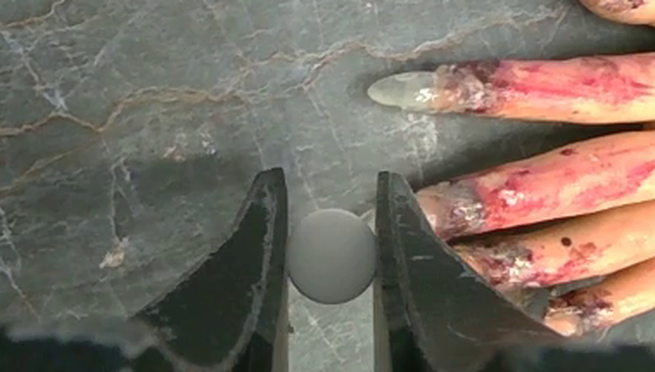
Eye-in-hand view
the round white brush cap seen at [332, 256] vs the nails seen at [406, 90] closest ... round white brush cap
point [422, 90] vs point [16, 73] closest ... point [16, 73]
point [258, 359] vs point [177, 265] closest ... point [258, 359]
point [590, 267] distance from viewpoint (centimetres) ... 18.9
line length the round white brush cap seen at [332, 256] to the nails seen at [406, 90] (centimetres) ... 5.8
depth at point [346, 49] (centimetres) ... 17.3
